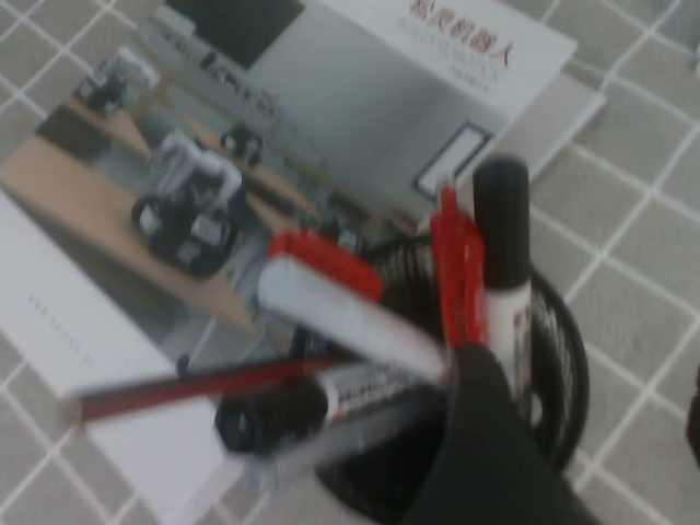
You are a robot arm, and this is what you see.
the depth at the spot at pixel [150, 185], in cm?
34.8
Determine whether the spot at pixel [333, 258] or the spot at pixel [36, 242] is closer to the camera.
spot at pixel [333, 258]
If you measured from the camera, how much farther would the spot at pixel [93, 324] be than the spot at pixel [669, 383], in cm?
4.3
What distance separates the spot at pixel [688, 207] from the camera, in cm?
31.2
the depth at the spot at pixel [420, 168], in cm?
32.2
